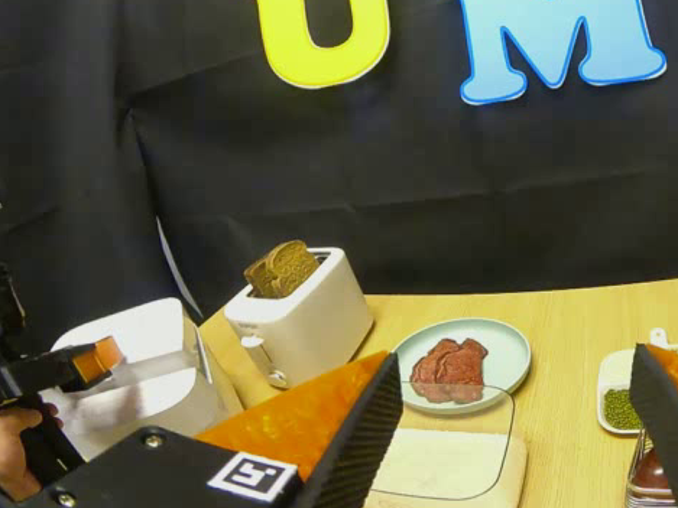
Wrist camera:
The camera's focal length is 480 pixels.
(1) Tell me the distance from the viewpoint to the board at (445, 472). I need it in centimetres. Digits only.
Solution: 43.9
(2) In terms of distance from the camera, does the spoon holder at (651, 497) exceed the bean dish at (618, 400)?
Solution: No.
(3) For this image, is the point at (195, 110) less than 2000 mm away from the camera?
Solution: Yes.
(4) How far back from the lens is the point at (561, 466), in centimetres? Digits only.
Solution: 40.7
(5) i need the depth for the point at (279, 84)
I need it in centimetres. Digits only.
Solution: 87.8
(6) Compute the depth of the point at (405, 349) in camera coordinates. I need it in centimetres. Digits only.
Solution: 69.0
